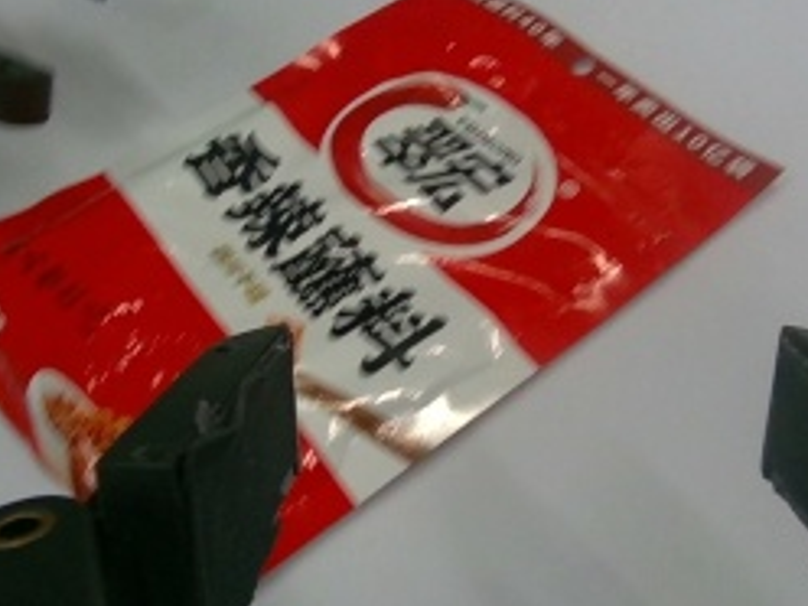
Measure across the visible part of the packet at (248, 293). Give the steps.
Actual span ~ 21.6 cm
Endpoints: (35, 446), (589, 51)
Apparent span = sqrt((589 - 35)**2 + (446 - 51)**2) = 680 px
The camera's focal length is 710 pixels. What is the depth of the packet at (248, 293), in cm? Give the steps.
Distance from the camera = focal length * actual span / apparent span = 710 * 21.6 / 680 = 22.6 cm
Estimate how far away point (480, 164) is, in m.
0.23
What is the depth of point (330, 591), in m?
0.17
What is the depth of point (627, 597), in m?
0.16
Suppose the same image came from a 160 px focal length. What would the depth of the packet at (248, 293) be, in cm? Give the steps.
Distance from the camera = focal length * actual span / apparent span = 160 * 21.6 / 680 = 5.1 cm
